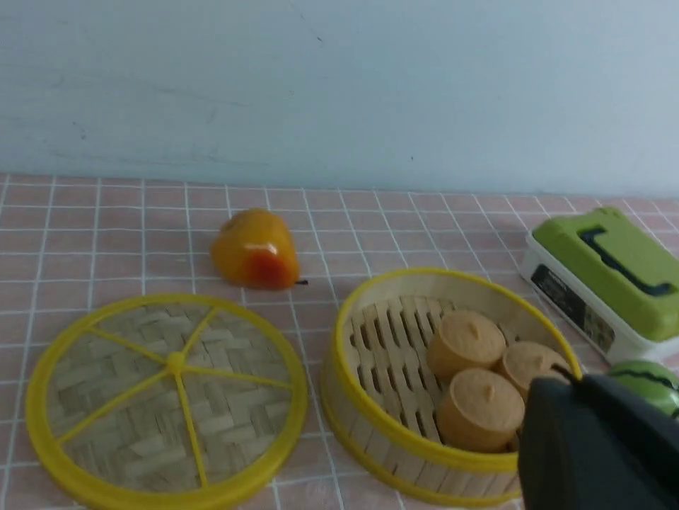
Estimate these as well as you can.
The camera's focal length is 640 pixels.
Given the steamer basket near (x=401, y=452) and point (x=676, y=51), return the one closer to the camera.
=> the steamer basket near (x=401, y=452)
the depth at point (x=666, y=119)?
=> roughly 880 mm
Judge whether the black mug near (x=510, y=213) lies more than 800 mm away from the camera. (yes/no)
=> not in view
